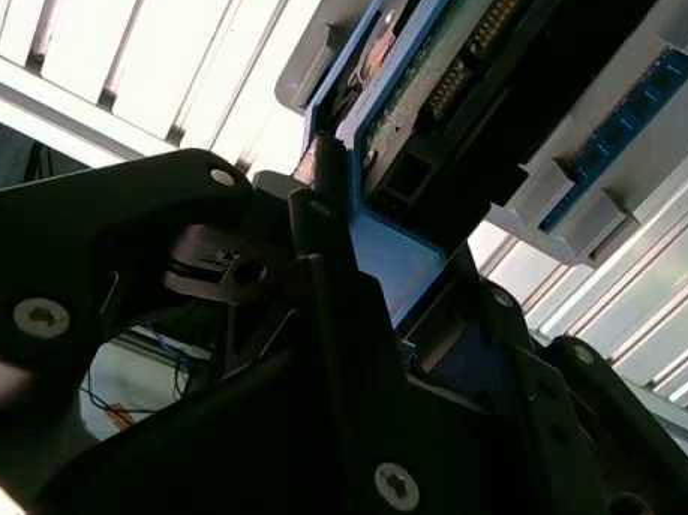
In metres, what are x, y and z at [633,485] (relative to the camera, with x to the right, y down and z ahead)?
(0.048, 0.038, 0.100)

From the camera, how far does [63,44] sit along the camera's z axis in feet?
0.97

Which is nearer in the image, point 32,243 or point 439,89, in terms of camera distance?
point 32,243

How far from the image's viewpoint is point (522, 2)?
0.10 m

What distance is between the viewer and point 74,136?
323mm

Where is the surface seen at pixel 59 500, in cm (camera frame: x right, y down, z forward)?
(-2.7, 2.3, 5.5)

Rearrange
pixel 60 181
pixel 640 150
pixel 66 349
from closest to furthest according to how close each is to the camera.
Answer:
pixel 66 349, pixel 60 181, pixel 640 150

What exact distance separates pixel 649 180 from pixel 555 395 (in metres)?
0.27

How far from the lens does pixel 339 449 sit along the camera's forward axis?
2.61 inches

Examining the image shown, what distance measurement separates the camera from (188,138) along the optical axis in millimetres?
324

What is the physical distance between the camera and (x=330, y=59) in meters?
0.28

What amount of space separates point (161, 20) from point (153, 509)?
0.28 m

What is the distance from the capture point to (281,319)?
0.10m

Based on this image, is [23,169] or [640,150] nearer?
[640,150]

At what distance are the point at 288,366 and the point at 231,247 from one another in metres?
0.03

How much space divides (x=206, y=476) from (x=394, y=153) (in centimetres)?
7.9

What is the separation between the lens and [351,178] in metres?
0.14

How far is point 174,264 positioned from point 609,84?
10.48 inches

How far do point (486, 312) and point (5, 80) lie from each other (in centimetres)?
30.0

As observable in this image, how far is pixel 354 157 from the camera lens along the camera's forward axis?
0.14 m

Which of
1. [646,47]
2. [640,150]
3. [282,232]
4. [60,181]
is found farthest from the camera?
[640,150]

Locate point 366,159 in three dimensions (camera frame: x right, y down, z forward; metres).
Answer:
(0.005, -0.023, 0.141)

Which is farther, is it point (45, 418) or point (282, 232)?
point (282, 232)
